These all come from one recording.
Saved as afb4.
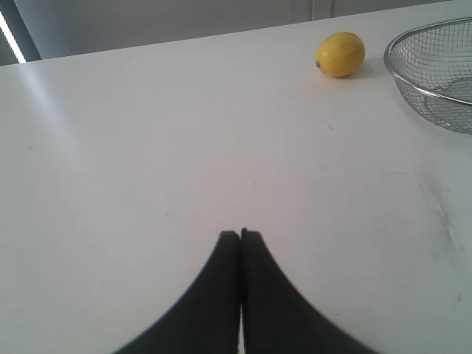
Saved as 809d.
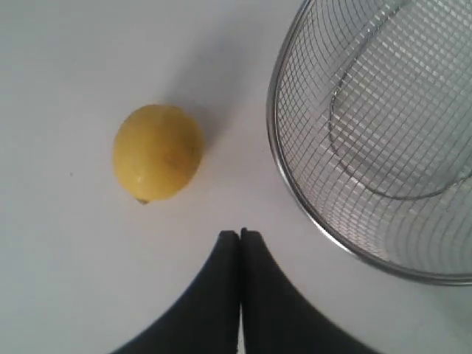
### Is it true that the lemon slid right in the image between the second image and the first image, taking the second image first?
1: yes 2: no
1

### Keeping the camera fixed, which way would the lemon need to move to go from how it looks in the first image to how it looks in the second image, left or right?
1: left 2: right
1

